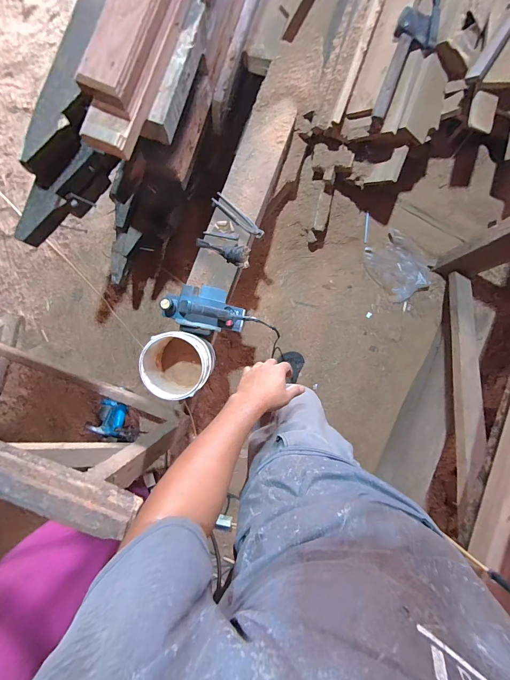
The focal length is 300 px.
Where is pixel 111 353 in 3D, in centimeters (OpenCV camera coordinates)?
(-65.2, 6.2, 136.5)

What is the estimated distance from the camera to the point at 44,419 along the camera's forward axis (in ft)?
4.617

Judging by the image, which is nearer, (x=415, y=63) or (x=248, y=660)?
(x=248, y=660)

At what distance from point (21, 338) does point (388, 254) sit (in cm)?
167.0

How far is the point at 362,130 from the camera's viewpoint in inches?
35.80

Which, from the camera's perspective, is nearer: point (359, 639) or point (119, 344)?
point (359, 639)

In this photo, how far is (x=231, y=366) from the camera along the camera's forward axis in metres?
1.333

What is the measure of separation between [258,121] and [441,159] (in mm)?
687

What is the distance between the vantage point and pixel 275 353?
1312 mm

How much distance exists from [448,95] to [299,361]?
1002 mm

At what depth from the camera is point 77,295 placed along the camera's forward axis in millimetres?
1354

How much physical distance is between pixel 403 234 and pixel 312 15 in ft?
2.558

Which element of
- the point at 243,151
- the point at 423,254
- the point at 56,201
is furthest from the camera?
the point at 423,254

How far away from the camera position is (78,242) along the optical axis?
1.334 metres

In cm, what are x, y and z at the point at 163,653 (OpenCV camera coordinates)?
(-4.5, 15.5, 14.9)

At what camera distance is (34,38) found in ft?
4.225

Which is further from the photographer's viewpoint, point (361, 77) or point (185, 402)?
point (185, 402)

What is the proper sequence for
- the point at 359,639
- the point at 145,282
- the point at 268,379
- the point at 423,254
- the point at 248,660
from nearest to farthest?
the point at 248,660, the point at 359,639, the point at 268,379, the point at 423,254, the point at 145,282

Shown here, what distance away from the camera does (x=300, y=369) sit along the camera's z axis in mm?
1295

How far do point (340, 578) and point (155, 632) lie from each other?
12.4cm

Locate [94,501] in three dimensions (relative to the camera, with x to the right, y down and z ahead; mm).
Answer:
(-316, 318, 588)

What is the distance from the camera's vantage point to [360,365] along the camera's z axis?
128.4 centimetres

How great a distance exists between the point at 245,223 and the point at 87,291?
2.688 feet
